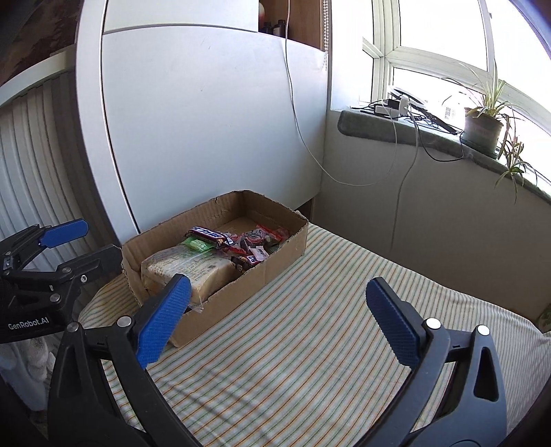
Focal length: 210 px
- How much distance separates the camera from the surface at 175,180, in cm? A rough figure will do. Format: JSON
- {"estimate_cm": 34}
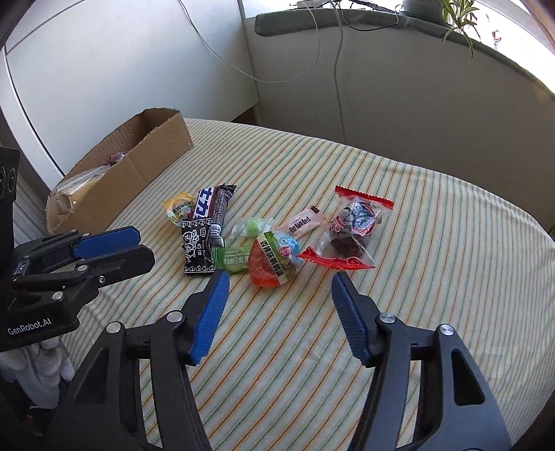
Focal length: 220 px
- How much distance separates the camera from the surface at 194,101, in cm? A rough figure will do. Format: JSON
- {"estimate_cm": 47}
